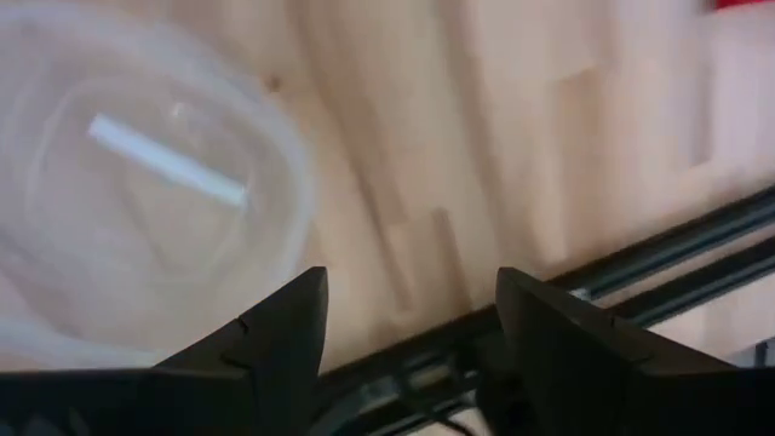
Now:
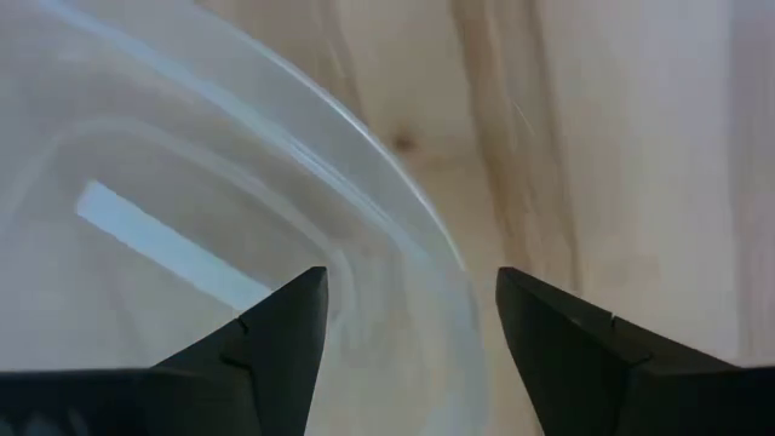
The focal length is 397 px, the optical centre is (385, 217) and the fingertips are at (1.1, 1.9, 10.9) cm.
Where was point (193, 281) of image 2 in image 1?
[178, 180]
